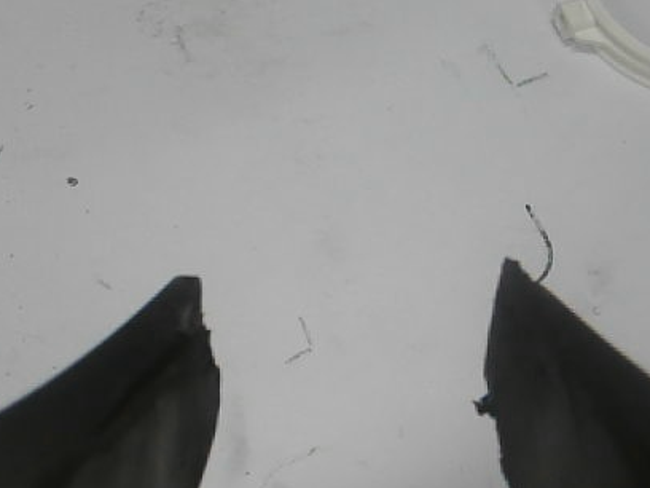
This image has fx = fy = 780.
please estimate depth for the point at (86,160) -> approx. 0.358 m
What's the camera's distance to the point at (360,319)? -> approx. 0.329 m
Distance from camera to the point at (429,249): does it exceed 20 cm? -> yes
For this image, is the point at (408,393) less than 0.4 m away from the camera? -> yes
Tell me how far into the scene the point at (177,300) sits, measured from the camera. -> approx. 0.115 m
